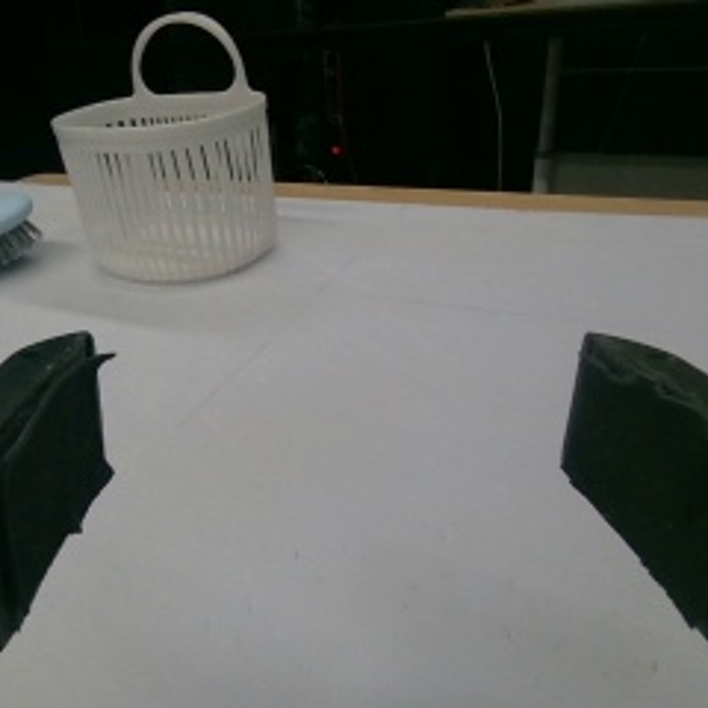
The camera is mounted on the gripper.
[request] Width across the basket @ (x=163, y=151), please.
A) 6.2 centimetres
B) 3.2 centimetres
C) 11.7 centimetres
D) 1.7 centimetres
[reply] C
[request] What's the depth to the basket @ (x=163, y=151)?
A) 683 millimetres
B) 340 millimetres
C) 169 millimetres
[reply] B
